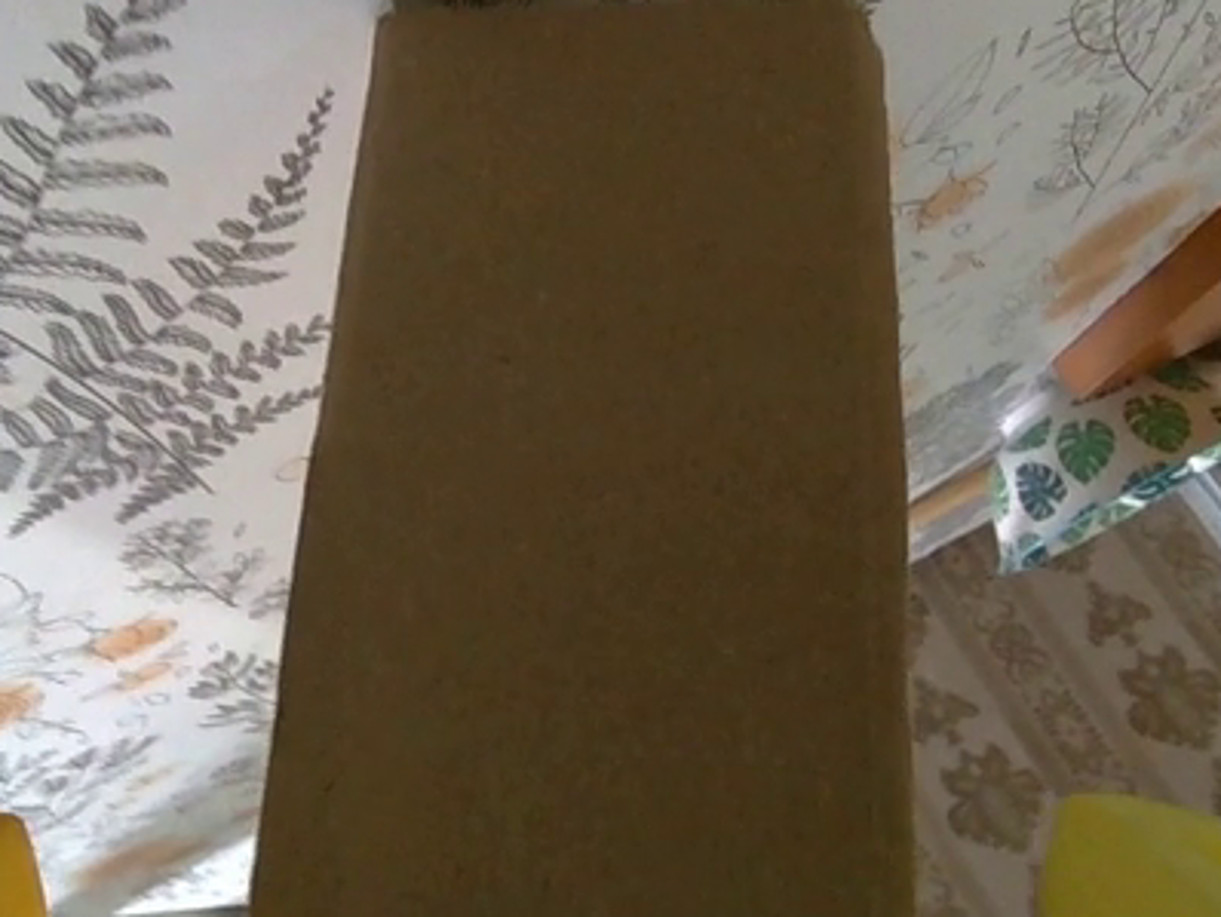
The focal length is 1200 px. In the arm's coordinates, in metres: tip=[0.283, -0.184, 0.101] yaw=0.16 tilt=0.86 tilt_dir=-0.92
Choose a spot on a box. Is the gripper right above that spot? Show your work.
Box: pixel (587, 575)
Spot straight below the gripper: (128, 90)
Gap right in the picture ≈ 0.014 m
Gap up in the picture ≈ 0.007 m, after correcting for the viewing angle (in raw pixels, the point is below the landing spot)
Picture right, in the arm's axes = (cos(yaw), sin(yaw)) = (cos(0.16), sin(0.16)) = (0.987, 0.159)
Picture up, in the arm's axes = (-sin(yaw), cos(yaw)) = (-0.159, 0.987)
Move = gap right * picture right + gap up * picture up = 0.014 * (0.987, 0.159) + 0.007 * (-0.159, 0.987) = (0.013, 0.009) m
New position = tip + move = (0.283, -0.184) + (0.013, 0.009) = (0.296, -0.175) m
Length of the move = sqrt(0.013^2 + 0.009^2) = 0.016 m
Lined up (within 0.02 m)? 0.016 < 0.02, so yes
